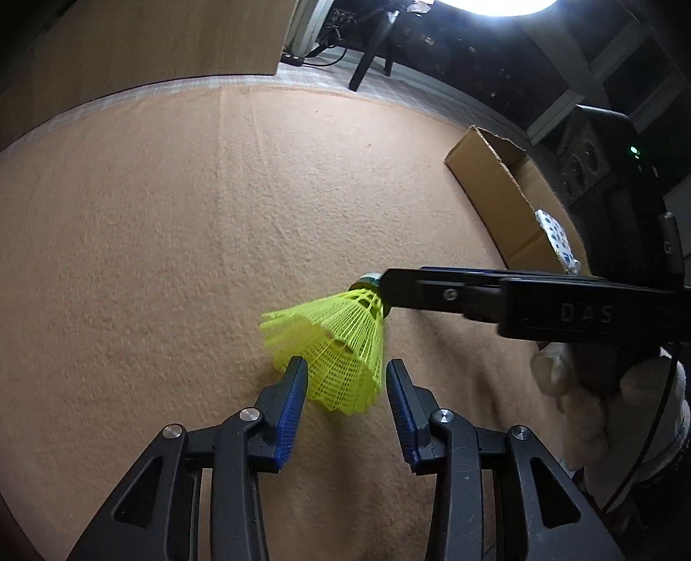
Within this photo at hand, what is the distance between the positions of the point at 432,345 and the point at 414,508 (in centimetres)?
11.6

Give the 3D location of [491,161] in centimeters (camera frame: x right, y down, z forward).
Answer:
(15.7, -14.5, 23.3)

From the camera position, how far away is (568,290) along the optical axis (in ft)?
0.198

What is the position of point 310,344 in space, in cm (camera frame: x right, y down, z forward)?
(-1.6, 2.3, 11.7)

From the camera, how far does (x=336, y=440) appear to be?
13.1 centimetres

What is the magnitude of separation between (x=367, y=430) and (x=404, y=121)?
36.7 centimetres

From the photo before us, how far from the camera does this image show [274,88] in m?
0.239

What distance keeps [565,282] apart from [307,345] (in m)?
0.106

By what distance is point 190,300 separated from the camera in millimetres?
131

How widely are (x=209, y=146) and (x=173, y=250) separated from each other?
0.341ft

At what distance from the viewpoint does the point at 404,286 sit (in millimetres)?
125

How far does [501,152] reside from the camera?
304 millimetres

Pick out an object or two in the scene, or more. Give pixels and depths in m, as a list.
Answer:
- shuttlecock (341,341): 0.113 m

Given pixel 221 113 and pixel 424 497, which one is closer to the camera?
pixel 424 497

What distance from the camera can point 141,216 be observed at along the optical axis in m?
0.134

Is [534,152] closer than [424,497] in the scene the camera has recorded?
No

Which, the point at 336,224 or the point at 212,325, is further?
the point at 336,224

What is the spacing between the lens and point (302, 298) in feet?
0.516
